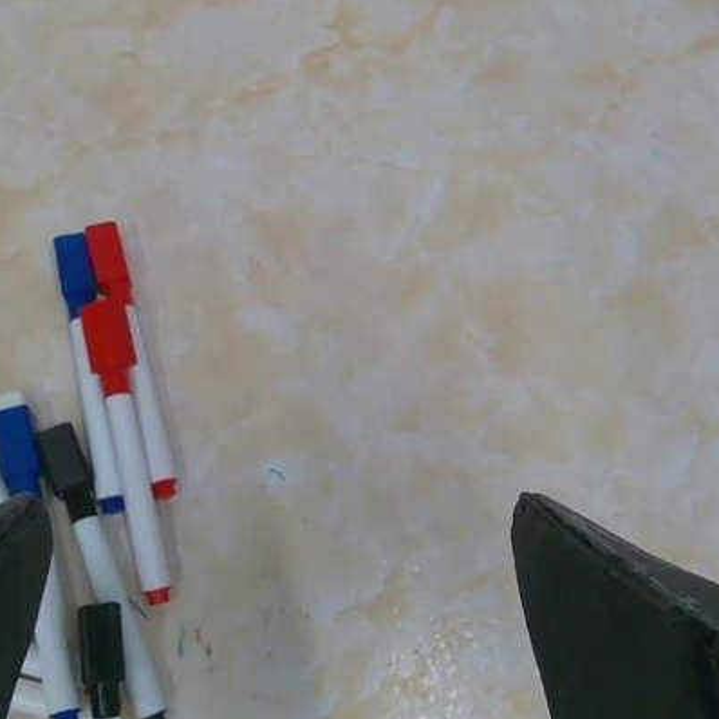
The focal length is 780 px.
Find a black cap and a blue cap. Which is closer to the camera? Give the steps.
Black cap: at (100, 634), depth ≈ 23.6 cm
Blue cap: at (73, 257), depth ≈ 28.4 cm
Compare the depths: 23.6 < 28.4
Answer: black cap
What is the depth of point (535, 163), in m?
0.331
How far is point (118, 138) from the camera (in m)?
0.317
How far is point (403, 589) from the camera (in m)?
0.269
